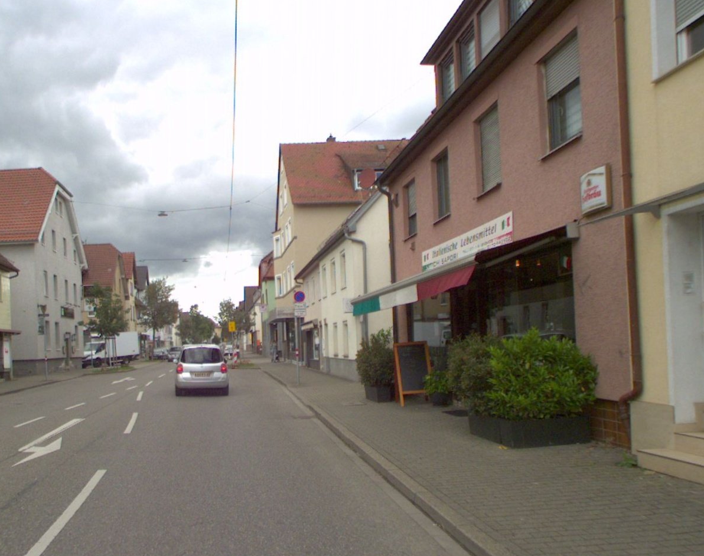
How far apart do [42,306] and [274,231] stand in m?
18.7

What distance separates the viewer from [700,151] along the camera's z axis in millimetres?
6494

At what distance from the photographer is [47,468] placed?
625cm

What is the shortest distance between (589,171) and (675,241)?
1.53m

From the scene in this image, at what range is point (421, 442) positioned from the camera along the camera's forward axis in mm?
8131

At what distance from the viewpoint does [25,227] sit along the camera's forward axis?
31332 mm

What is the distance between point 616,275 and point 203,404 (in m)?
10.0

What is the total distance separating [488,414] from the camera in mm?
8344

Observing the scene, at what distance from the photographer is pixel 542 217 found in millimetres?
9211

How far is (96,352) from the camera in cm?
4535

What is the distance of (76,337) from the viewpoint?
38047 millimetres

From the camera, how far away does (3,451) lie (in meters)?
7.39

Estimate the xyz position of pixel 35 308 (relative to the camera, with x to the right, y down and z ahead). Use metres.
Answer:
(-18.70, 1.60, 30.58)

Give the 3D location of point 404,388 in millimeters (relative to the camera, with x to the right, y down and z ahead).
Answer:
(1004, 2377, 12795)

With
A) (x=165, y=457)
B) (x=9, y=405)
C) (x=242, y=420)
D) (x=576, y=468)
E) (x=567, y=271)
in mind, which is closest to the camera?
(x=576, y=468)

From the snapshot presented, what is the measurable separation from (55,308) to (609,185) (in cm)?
3481

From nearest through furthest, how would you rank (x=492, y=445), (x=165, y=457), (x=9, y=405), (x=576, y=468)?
(x=576, y=468)
(x=165, y=457)
(x=492, y=445)
(x=9, y=405)

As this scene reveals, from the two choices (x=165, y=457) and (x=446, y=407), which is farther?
(x=446, y=407)

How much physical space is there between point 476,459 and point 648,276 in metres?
2.63

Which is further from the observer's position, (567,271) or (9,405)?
(9,405)

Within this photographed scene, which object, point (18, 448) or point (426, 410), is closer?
point (18, 448)

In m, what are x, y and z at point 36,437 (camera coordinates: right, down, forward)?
(-5.31, 2.63, 8.55)

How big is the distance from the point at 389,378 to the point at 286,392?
529 centimetres
